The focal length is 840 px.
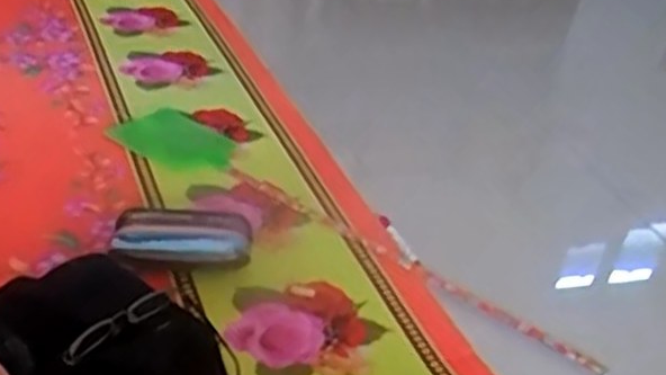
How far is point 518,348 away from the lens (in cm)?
92.8

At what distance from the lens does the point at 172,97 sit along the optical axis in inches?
50.81

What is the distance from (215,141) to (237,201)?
16.7 centimetres

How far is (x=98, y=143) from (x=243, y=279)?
0.33 meters

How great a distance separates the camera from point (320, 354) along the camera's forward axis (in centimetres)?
88.2

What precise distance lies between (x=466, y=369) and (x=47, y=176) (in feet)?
1.94

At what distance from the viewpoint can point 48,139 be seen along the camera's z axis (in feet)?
3.79

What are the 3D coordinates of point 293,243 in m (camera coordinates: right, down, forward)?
(-0.048, 0.068, 1.017)

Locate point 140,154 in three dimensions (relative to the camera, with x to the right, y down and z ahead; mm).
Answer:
(-264, -45, 1155)

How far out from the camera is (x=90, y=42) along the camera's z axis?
4.702 ft

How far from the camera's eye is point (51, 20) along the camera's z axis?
1489 millimetres

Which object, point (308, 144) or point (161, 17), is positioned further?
point (161, 17)

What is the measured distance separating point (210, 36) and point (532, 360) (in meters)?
0.85

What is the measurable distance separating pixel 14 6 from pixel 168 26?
280 millimetres

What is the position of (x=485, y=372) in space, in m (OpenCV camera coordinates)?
(0.163, 0.198, 0.898)

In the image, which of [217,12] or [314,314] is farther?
[217,12]

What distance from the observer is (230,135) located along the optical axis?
1221 millimetres

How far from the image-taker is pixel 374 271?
1.02 m

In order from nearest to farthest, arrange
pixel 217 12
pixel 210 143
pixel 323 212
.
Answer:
1. pixel 323 212
2. pixel 210 143
3. pixel 217 12

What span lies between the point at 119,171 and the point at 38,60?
0.35m

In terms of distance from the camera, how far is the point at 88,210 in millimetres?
1035

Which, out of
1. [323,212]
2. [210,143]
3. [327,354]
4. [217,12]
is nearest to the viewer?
[327,354]

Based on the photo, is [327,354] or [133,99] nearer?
[327,354]
